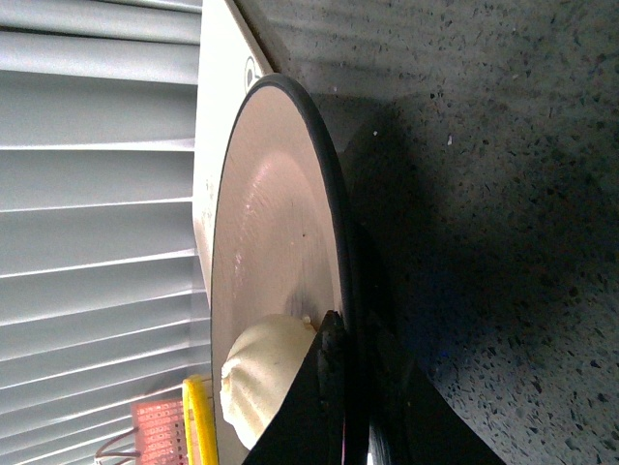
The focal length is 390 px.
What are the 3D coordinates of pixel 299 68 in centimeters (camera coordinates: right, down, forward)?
(-0.6, -10.3, 23.4)

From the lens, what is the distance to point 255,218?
0.230 metres

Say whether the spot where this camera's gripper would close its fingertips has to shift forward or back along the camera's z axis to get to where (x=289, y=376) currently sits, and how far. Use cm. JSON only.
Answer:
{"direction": "forward", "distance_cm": 3.5}

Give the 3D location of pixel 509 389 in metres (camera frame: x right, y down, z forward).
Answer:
(0.060, 0.046, 0.115)

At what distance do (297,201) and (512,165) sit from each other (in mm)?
97

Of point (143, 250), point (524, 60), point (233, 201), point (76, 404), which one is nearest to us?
point (524, 60)

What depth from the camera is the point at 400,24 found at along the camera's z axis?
14.5 centimetres

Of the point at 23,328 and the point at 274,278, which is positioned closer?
the point at 274,278

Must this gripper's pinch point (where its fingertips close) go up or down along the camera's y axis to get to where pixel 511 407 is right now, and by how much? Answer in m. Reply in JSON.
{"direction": "down", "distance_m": 0.028}

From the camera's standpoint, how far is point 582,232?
9.2 centimetres

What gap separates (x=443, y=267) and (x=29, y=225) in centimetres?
73.4

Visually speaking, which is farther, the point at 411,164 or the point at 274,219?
the point at 274,219

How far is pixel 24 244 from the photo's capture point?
651mm

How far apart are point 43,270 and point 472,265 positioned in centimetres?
75.7

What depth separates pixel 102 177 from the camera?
60.3 centimetres

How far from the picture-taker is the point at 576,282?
94 mm

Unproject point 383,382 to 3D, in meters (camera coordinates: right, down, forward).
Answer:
(0.014, 0.028, 0.074)

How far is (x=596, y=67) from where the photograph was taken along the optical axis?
0.283ft

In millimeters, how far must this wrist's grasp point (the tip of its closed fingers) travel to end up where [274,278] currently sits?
121

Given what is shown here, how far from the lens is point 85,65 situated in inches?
17.87

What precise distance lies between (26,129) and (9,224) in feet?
0.766

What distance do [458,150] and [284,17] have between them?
0.590 ft

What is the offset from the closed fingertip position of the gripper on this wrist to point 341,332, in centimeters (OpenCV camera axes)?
(-0.1, -0.1, -1.4)

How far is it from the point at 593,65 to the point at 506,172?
0.032m

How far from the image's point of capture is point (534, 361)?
0.106 meters

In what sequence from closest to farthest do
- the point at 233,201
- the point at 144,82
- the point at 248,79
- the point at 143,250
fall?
the point at 233,201
the point at 248,79
the point at 144,82
the point at 143,250
